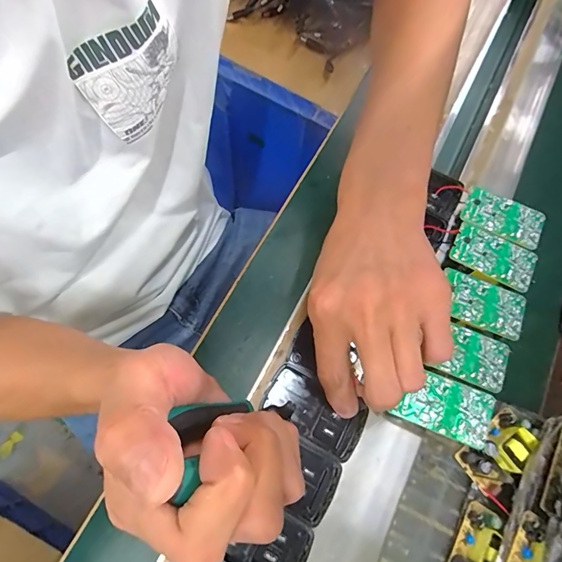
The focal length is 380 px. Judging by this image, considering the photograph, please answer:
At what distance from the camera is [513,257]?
0.30 meters

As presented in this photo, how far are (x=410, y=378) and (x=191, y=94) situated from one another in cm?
27.8

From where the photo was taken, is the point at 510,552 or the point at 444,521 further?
the point at 444,521

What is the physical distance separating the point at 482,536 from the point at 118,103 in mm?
397

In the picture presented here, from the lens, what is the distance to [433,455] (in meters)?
0.31

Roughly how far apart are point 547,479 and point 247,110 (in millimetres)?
517

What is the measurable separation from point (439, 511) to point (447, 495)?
0.045 ft

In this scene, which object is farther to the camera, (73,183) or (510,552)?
(73,183)

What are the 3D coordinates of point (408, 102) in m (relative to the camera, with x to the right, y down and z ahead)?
(0.085, -0.119, 0.261)

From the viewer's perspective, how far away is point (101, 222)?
33.5 cm

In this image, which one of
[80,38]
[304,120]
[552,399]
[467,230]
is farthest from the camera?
[304,120]

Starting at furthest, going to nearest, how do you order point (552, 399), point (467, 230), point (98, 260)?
point (98, 260) → point (552, 399) → point (467, 230)

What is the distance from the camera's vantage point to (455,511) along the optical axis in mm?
291

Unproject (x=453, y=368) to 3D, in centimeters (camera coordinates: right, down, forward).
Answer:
(12.1, 6.2, 26.8)

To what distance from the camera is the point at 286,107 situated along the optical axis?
0.49 m

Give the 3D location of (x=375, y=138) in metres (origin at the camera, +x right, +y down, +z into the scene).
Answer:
(0.062, -0.093, 0.257)

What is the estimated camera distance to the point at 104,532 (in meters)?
0.29

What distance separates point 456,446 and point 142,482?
271mm

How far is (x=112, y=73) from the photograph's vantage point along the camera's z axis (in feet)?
0.82

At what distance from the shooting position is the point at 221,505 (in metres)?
0.13

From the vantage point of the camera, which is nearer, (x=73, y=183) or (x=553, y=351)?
(x=73, y=183)

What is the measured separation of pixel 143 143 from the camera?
1.059 feet

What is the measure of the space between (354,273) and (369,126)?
11.0cm
